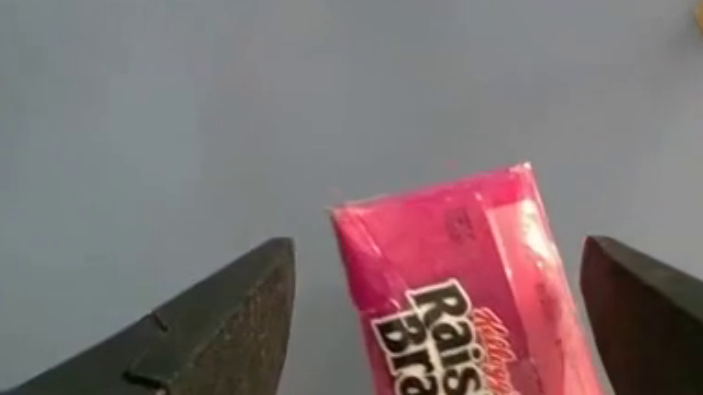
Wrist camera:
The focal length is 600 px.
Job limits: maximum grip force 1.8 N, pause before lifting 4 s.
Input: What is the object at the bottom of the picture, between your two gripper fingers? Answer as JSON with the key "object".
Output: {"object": "pink Raisin Bran cereal box"}
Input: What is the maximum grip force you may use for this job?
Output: The maximum grip force is 1.8 N.
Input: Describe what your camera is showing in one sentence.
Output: A pink Kellogg's Raisin Bran box sits between two dark gripper fingers against a plain grey surface, with a bit of something yellow-orange at the top right corner.
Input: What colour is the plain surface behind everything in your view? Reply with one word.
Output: Grey
Input: Which is farther out, the point at 562,169 or the pink Raisin Bran box near 483,326?
Output: The point at 562,169.
